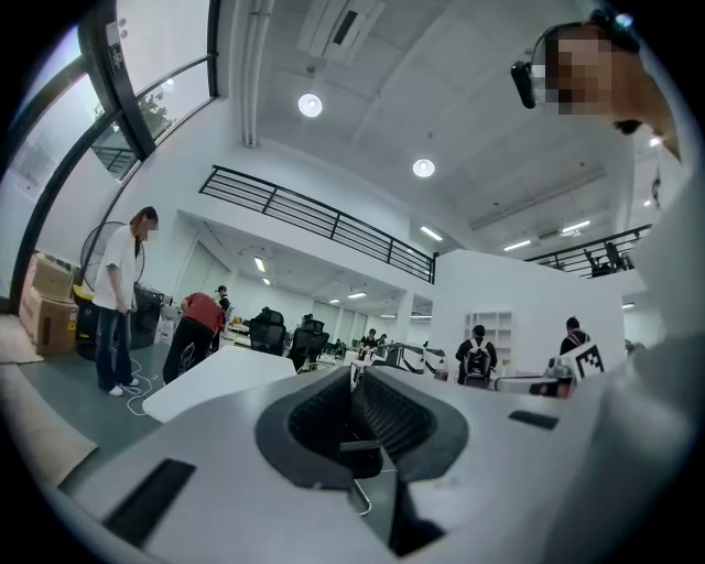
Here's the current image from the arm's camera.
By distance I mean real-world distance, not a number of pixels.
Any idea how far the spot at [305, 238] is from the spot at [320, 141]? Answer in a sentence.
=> The distance of the spot at [305, 238] from the spot at [320, 141] is about 304.8 cm.
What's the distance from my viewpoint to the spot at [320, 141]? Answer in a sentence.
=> The spot at [320, 141] appears at a camera distance of 374.5 cm.
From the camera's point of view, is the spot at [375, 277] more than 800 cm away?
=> No.
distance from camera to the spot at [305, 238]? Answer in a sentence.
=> The spot at [305, 238] has a depth from the camera of 323.4 cm.
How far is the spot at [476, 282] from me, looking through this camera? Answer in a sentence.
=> From the viewpoint of this photo, the spot at [476, 282] is 326.7 cm away.
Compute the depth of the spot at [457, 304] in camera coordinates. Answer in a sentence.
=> The camera sees the spot at [457, 304] at a depth of 355.2 cm.
